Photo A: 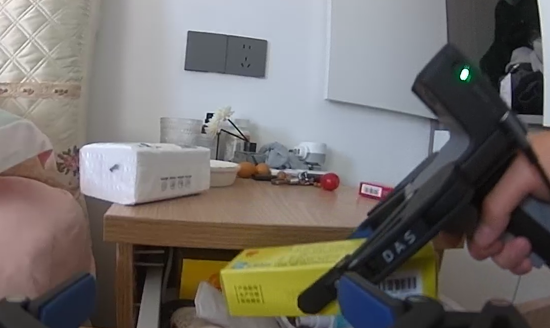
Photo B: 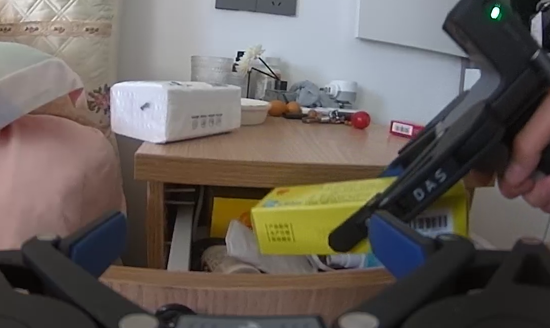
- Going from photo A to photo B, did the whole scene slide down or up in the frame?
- Up.
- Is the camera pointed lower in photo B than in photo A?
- Yes.
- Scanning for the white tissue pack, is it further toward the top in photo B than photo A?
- Yes.
